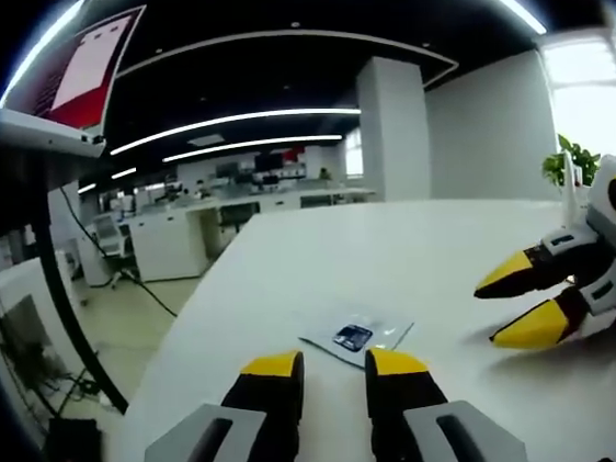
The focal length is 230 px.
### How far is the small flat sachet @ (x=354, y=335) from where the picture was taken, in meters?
0.150 meters

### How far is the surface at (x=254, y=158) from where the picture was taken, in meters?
5.049 meters

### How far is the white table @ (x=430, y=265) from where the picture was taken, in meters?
0.259 meters

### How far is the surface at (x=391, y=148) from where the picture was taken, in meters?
2.576 meters

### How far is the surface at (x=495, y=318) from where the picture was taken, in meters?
0.131 meters

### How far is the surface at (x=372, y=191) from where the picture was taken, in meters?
2.413 meters

